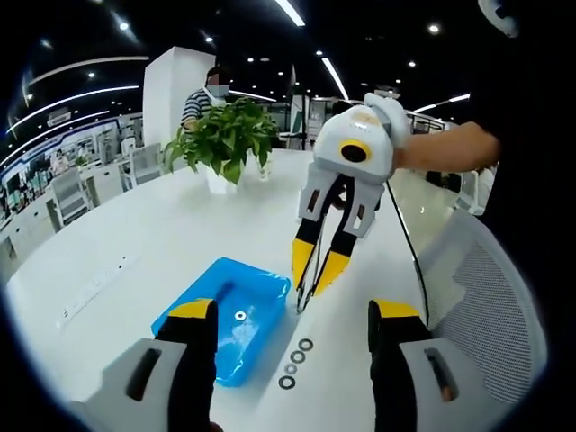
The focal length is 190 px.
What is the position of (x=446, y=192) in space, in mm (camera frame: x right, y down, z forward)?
(4133, -661, 3817)

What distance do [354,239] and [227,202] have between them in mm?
503

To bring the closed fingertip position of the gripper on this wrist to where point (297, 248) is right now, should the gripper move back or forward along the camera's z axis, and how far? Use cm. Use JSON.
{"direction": "forward", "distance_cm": 6.4}

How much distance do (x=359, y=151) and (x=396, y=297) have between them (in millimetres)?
268

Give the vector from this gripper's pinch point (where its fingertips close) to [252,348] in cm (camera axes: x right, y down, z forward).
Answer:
(-4.6, 8.4, 5.1)

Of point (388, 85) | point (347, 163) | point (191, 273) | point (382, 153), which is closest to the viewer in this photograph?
point (382, 153)

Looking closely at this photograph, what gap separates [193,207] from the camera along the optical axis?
0.556m

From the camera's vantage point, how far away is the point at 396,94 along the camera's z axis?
4111mm

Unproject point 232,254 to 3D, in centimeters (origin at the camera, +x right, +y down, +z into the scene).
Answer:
(-12.2, 7.7, 37.2)

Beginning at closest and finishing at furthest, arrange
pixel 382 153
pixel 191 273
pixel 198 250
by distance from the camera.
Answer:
pixel 382 153 < pixel 191 273 < pixel 198 250

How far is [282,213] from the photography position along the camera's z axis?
542 mm

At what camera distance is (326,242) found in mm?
425

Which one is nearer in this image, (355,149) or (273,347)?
(355,149)

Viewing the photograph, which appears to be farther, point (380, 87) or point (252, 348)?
point (380, 87)

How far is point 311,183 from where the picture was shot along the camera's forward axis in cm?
19.8

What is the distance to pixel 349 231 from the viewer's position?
0.580ft

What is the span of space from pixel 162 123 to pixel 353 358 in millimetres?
3529

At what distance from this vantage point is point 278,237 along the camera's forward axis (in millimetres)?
437

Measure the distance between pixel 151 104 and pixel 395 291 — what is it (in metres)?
3.914

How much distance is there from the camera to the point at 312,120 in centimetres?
583.9

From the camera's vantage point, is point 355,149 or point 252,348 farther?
point 252,348

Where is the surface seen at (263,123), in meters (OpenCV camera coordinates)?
(-0.094, -0.304, 0.565)

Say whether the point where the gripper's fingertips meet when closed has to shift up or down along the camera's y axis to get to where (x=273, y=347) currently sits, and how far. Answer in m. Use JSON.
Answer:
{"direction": "down", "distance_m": 0.112}

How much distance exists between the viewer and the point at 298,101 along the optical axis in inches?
70.39

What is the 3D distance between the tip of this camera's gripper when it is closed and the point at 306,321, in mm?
159

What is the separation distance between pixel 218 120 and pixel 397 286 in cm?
67.7

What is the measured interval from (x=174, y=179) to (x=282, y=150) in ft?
3.508
